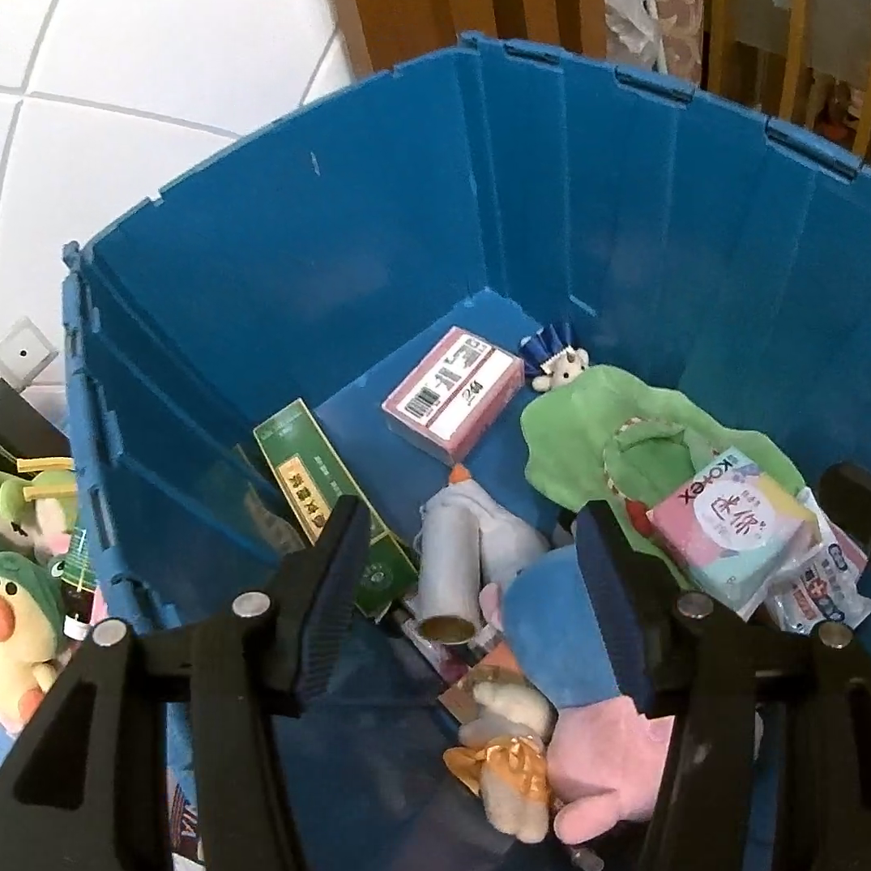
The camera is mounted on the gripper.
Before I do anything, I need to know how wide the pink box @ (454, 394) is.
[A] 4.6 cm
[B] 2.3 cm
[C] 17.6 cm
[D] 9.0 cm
D
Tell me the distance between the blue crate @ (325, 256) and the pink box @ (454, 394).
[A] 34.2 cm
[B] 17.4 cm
B
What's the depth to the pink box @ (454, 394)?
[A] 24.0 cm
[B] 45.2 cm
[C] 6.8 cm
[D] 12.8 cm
B
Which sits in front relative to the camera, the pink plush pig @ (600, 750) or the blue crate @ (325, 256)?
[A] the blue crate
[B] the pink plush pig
B
